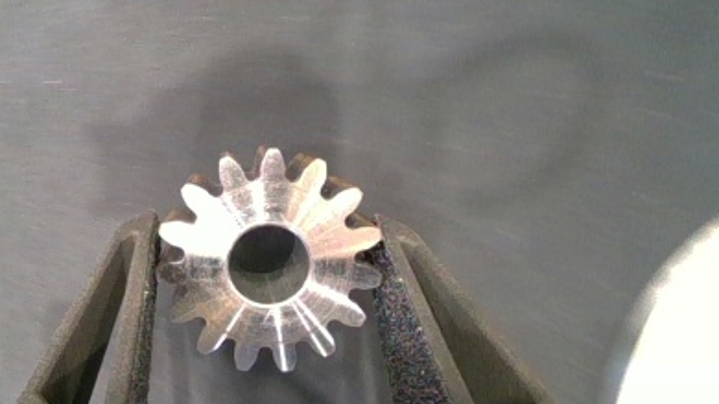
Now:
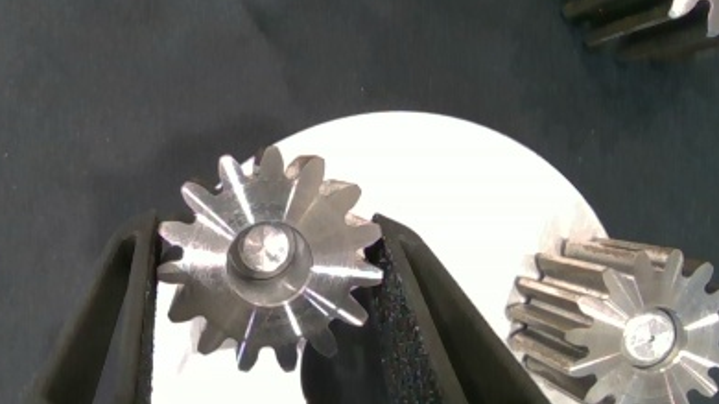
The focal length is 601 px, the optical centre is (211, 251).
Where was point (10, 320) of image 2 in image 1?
[559, 242]
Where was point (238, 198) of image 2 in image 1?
moved
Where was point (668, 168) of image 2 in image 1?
out of view
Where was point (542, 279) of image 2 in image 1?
out of view
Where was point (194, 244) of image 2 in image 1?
moved
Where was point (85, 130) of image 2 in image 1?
out of view
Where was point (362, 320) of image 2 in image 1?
on the gripper
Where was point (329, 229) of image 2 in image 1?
moved
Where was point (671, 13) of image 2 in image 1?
out of view
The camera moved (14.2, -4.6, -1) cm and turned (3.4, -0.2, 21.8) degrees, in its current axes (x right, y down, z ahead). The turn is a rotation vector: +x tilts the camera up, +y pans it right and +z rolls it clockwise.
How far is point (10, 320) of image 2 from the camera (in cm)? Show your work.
Same point in image 1: (559, 242)
Lens distortion: small
With the camera's turn undone = (559, 242) rotated by (-3.4, 0.2, -21.8) degrees = (538, 148)
Parallax in x = 538 − 10 = 528 px
Pixels from centre = 538 − 211 = 327 px
Depth = (focal length × move right − pixels from centre × move ahead) / parallax = (601 × 14.2 − 327 × (-1)) / 528 = (8534.2 − (-327)) / 528 = 8861.2 / 528 = 16.8 cm
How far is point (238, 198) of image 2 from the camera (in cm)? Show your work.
Same point in image 1: it moved, so can't triangulate
Depth ≈ 11.2 cm
